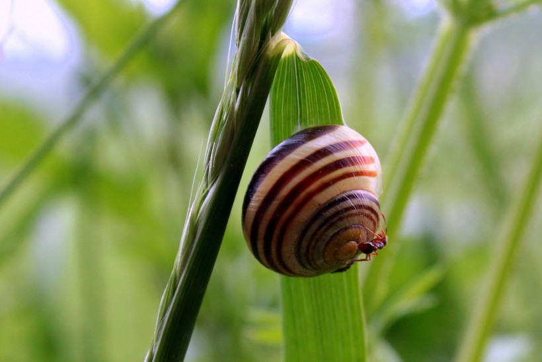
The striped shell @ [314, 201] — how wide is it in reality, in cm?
Maybe 2 centimeters.
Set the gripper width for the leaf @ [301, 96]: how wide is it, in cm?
That'd be about 1 centimeter.
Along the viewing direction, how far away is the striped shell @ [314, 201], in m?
It's about 0.10 meters away.
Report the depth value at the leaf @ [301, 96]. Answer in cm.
About 10 centimeters.
